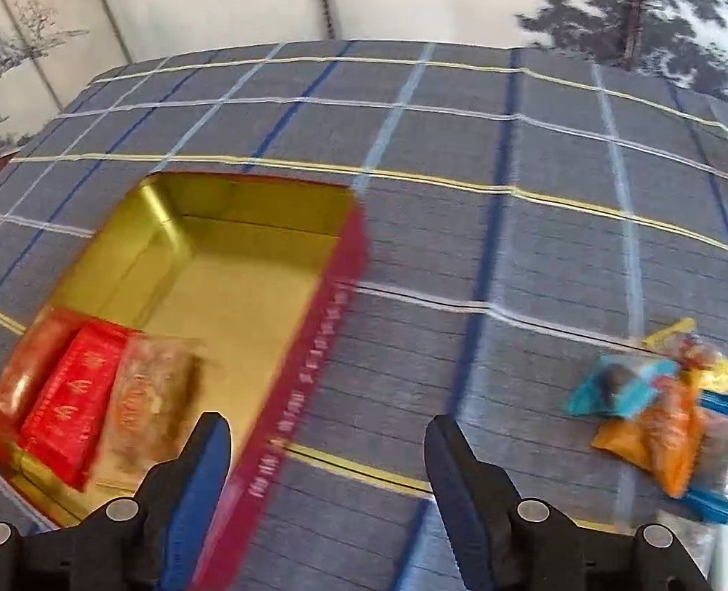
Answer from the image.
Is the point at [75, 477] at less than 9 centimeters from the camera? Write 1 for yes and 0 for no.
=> 0
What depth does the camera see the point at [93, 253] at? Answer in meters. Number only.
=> 0.266
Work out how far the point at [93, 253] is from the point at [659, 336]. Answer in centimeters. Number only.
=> 36.9
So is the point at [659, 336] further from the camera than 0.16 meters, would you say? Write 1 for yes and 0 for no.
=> 1
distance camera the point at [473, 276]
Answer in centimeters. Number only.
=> 27.0
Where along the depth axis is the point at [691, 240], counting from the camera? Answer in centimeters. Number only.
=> 26.9
